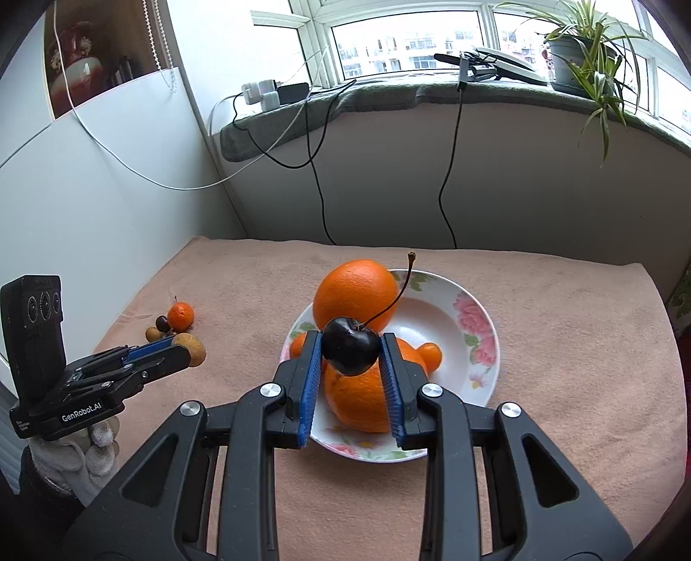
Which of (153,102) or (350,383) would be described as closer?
(350,383)

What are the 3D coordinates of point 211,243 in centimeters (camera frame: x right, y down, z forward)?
(-26.7, -5.7, 47.4)

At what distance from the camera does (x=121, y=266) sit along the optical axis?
355 millimetres

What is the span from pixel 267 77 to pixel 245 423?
86.4cm

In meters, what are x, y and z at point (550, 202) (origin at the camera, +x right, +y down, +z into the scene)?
(0.330, -0.115, 0.329)

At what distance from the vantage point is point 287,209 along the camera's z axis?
541 mm

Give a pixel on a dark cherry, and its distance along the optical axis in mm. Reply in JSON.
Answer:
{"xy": [349, 352], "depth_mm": 107}

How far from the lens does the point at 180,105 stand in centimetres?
40.4

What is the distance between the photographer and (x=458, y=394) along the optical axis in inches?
6.68

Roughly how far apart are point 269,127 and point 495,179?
400 millimetres

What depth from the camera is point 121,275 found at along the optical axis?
0.357 m

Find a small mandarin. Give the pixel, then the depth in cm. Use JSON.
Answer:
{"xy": [430, 356], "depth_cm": 18.8}

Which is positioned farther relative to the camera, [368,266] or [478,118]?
[478,118]

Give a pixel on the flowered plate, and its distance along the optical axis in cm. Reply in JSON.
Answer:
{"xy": [475, 328], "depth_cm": 19.8}

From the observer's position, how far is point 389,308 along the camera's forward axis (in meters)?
0.207

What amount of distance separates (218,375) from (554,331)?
34.6cm

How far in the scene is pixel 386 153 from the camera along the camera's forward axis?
0.389m

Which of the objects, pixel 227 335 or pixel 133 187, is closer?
pixel 227 335

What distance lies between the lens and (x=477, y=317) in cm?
20.1

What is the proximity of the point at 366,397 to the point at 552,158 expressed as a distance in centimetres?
41.2
